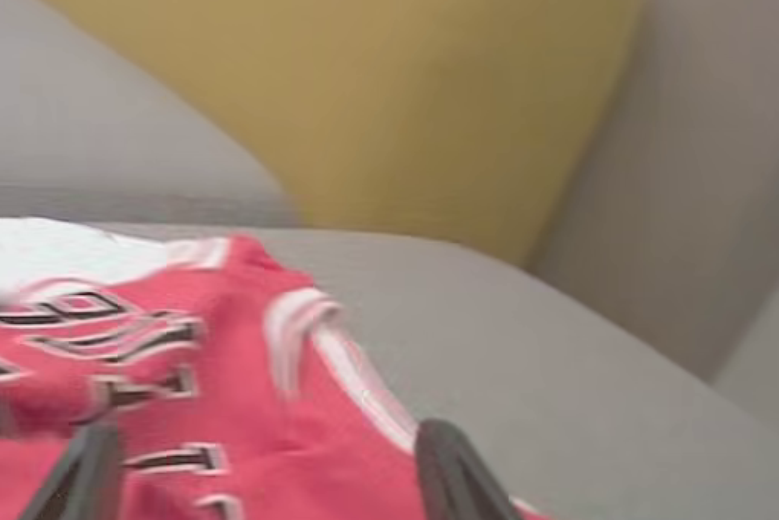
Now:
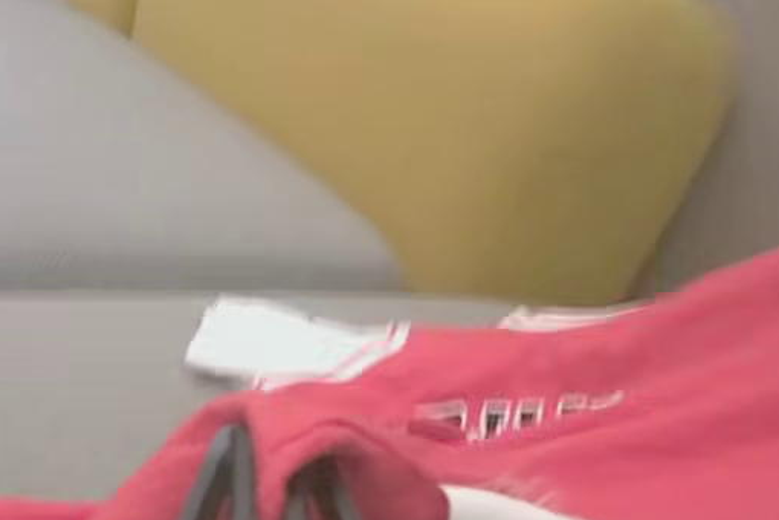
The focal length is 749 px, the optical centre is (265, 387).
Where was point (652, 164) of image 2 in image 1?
[558, 80]
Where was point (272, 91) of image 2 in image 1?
[147, 14]
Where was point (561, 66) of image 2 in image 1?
out of view
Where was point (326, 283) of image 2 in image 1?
[195, 217]
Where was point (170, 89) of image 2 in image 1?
[29, 12]
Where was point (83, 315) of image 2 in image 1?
out of view
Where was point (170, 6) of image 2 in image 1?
out of view
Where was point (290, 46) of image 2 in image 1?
out of view
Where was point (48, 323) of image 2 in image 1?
out of view
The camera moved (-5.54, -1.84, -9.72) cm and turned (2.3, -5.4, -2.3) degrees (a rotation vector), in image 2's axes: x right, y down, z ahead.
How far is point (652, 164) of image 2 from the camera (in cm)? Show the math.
Match in image 1: (558, 80)
Lens distortion: small
Corrected for the turn = (558, 80) rotated by (-2.3, 5.4, 2.3) degrees = (649, 116)
Disparity in y = 116 - 164 = -48 px
Pixels from centre = 116 - 387 = -271 px
Depth = (focal length × move down - pixels from centre × move ahead) / disparity = (749 × (-1.84) - (-271) × (-9.72)) / (-48) = (-1378.16 - 2634.12) / (-48) = -4012.28 / (-48) = 83.6 cm
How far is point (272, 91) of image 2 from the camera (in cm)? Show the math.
Match in image 1: (147, 14)
Lens distortion: small
Corrected for the turn = (147, 14) rotated by (-2.3, 5.4, 2.3) degrees = (234, 51)
Disparity in y = 51 - 91 = -40 px
Pixels from centre = 51 - 387 = -336 px
Depth = (focal length × move down - pixels from centre × move ahead) / disparity = (749 × (-1.84) - (-336) × (-9.72)) / (-40) = (-1378.16 - 3265.92) / (-40) = -4644.08 / (-40) = 116.1 cm
